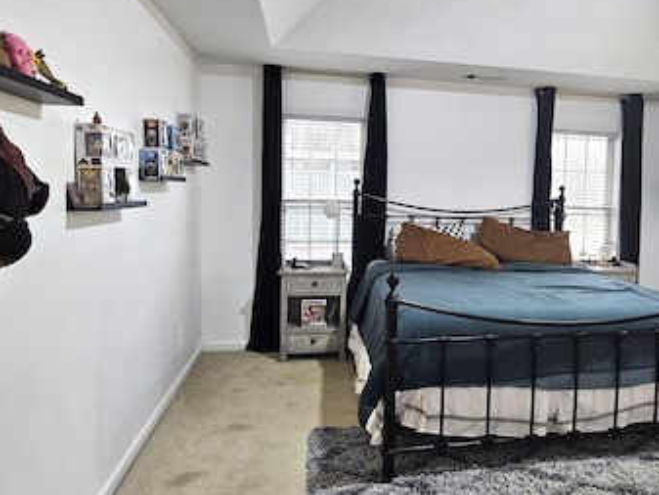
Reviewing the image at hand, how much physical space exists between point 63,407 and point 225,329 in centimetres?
248

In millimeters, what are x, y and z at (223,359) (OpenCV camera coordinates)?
(-753, 832, 4335)

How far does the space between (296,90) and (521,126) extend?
1.96 meters

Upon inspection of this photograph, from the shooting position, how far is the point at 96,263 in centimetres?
235

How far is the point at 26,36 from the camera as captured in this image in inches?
69.8

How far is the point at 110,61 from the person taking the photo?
96.3 inches

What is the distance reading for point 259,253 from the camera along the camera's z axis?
4.43 meters

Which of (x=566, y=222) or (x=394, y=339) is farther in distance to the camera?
(x=566, y=222)

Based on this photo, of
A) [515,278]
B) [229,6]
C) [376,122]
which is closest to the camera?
[229,6]

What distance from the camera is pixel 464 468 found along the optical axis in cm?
254

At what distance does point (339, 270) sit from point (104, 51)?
2.26 meters

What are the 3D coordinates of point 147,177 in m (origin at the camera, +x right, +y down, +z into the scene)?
(-0.88, -0.36, 2.88)

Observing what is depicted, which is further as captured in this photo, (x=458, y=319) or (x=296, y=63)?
(x=296, y=63)

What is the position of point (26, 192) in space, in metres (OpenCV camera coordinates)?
(-0.76, -0.15, 1.54)

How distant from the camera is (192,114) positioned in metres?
4.09

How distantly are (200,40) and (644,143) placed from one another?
12.8ft

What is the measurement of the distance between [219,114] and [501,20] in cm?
226

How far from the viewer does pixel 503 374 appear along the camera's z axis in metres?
2.46

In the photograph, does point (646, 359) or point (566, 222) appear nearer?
point (646, 359)

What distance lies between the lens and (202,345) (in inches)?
178

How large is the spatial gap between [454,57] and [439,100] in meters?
0.69

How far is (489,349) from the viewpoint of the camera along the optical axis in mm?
2419

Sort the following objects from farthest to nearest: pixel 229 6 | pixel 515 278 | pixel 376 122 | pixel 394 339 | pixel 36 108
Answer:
pixel 376 122, pixel 515 278, pixel 229 6, pixel 394 339, pixel 36 108
